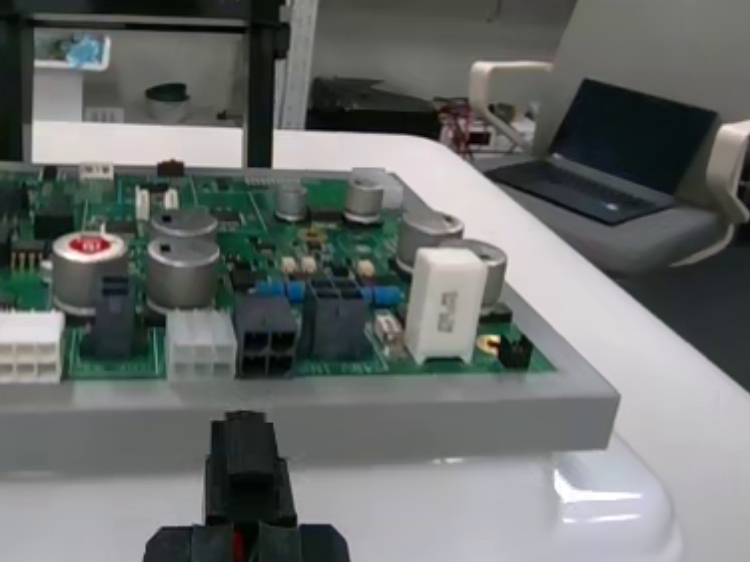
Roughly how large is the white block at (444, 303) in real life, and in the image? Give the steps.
True size: about 2.5 cm
Opposite edges: (436, 356), (454, 250)
Size in the image = sqrt((454 - 436)^2 + (356 - 250)^2) = 108 px
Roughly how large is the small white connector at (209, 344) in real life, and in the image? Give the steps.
True size: about 1.5 cm
Opposite edges: (166, 347), (235, 343)
Size in the image = sqrt((235 - 166)^2 + (347 - 343)^2) = 69 px
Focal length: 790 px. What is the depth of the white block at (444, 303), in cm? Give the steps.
Distance from the camera = focal length * true size / size in the image = 790 * 2.5 / 108 = 18.3 cm
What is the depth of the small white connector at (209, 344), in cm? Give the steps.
Distance from the camera = focal length * true size / size in the image = 790 * 1.5 / 69 = 17.2 cm
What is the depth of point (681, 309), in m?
2.247
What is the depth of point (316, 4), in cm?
263.2
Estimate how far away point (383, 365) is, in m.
0.179
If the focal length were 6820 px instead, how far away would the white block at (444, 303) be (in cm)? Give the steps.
Distance from the camera = focal length * true size / size in the image = 6820 * 2.5 / 108 = 157.9 cm
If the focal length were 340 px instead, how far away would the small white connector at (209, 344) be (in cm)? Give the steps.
Distance from the camera = focal length * true size / size in the image = 340 * 1.5 / 69 = 7.4 cm
